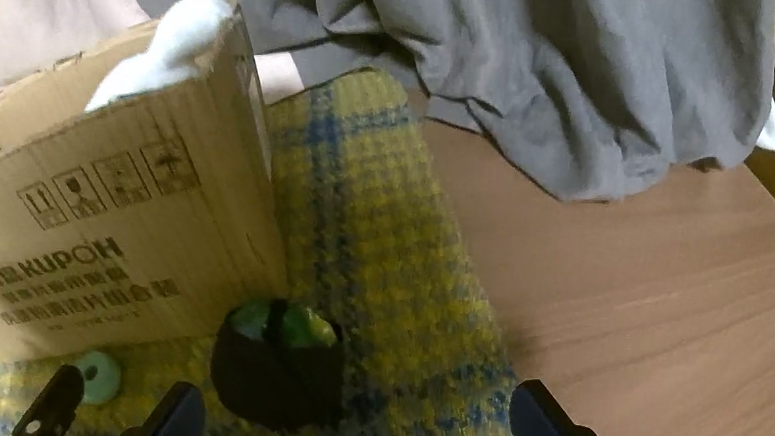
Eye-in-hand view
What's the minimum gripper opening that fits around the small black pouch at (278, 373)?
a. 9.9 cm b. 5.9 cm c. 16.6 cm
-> b. 5.9 cm
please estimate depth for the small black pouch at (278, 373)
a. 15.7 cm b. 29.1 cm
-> a. 15.7 cm
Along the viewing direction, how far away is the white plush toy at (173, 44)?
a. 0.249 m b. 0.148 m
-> b. 0.148 m
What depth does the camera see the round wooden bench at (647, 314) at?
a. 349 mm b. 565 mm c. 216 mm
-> c. 216 mm
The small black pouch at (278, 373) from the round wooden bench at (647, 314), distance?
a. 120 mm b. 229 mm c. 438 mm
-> b. 229 mm
